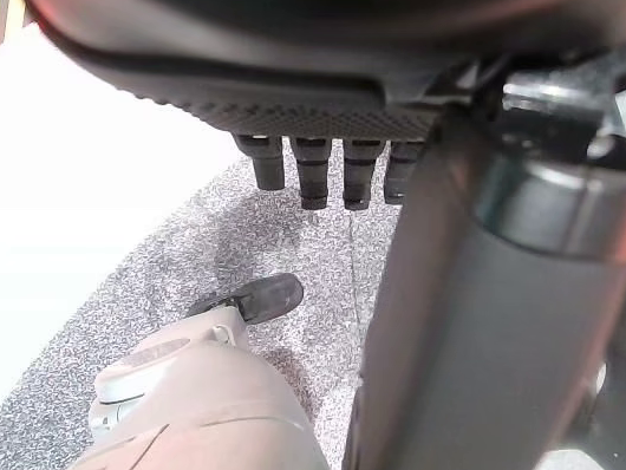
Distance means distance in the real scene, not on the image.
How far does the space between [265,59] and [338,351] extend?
61.5cm

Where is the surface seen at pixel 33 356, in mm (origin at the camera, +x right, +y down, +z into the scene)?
(-419, 182, 563)

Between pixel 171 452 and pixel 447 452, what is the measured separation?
146mm

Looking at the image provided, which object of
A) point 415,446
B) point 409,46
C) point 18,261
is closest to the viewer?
point 409,46

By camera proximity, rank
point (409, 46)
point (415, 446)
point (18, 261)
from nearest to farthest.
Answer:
point (409, 46) < point (415, 446) < point (18, 261)

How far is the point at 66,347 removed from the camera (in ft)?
1.87

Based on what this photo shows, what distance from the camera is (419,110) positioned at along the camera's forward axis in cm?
6.7

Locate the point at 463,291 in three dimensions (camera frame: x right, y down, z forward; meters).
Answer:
(0.026, 0.010, 0.061)

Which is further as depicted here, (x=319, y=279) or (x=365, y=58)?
(x=319, y=279)

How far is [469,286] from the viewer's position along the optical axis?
6.1cm

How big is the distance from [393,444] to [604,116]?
0.07 m

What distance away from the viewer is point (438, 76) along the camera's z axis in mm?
59

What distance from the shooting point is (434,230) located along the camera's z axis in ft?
0.21

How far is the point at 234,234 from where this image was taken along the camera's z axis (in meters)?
0.62

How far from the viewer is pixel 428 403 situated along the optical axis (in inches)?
2.80

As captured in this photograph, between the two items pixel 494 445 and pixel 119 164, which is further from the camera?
pixel 119 164

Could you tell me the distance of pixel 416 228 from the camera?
0.228 ft

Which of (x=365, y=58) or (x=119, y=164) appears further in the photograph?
(x=119, y=164)

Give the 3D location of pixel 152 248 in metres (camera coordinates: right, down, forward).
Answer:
(-0.261, 0.022, 0.603)

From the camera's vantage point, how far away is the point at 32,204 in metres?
0.59

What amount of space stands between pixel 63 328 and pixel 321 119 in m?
0.65

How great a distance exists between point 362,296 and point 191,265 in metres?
0.30
